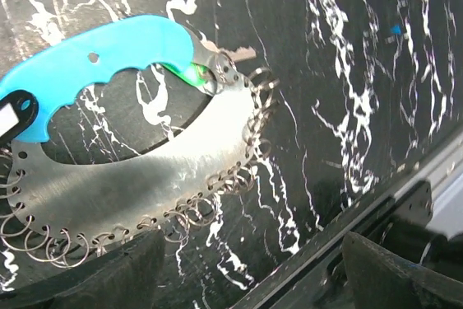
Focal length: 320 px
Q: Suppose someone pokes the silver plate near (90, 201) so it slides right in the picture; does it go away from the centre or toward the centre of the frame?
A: toward the centre
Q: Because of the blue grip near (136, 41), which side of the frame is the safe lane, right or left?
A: right
